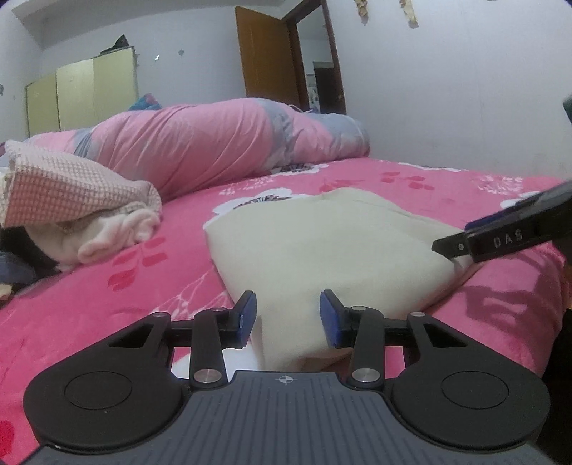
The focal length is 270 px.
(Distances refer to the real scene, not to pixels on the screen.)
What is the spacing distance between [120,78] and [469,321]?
2515mm

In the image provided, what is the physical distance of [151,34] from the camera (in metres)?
1.860

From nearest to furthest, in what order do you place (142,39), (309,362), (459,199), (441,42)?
1. (309,362)
2. (459,199)
3. (441,42)
4. (142,39)

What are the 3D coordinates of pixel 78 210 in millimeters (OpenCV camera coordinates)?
(-393, -49, 387)

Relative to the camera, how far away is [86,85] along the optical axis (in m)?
1.457

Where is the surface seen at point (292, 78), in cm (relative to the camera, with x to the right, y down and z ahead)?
(5.5, -174.2, 258.8)

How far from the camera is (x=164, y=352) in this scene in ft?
0.248

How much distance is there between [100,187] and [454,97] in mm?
1651

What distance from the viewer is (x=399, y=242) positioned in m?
0.205

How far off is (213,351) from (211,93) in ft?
9.131

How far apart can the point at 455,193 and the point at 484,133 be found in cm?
103.8

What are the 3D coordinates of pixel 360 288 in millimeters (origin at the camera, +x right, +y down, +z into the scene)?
(44, 31, 157)

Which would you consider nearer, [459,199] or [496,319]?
[496,319]

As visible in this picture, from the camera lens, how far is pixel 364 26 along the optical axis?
1.496 metres

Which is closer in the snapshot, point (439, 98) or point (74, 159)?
point (74, 159)

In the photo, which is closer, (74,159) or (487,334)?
(487,334)

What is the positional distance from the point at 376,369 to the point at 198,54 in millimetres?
2961

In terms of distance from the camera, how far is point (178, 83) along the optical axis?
85.22 inches

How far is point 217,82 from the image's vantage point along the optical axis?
2.312 m

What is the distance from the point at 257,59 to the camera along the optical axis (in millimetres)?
2137

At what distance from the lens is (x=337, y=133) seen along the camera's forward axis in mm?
1027

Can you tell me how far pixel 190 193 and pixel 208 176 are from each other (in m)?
0.075

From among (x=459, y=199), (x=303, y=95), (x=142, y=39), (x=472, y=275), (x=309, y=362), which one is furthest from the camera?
(x=303, y=95)
